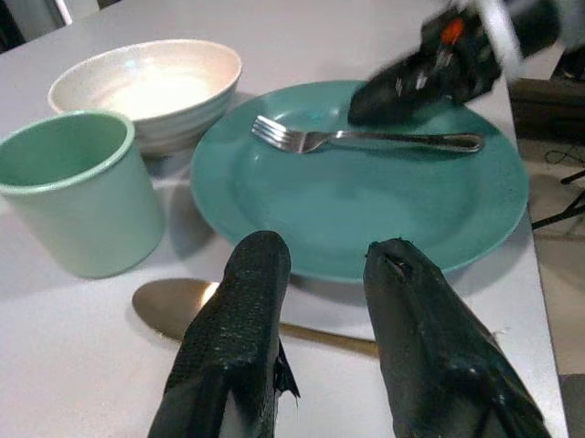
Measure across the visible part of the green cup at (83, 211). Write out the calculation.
Physical size ≈ 10.9 cm
Endpoints: (53, 118), (105, 275)
Size in the image = √((105 - 53)² + (275 - 118)²) = 165 px
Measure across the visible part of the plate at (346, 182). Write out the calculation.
Physical size ≈ 22.4 cm
Endpoints: (198, 147), (517, 223)
Size in the image = √((517 - 198)² + (223 - 147)²) = 328 px
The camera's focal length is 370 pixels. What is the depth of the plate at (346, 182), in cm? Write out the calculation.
Distance from the camera = focal length · physical size / size in the image = 370 · 22.4 / 328 = 25.3 cm
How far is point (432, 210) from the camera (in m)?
0.260
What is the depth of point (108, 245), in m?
0.230
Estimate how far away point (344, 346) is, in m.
0.204
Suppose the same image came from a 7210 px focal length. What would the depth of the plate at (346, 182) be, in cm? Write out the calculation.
Distance from the camera = focal length · physical size / size in the image = 7210 · 22.4 / 328 = 492.4 cm
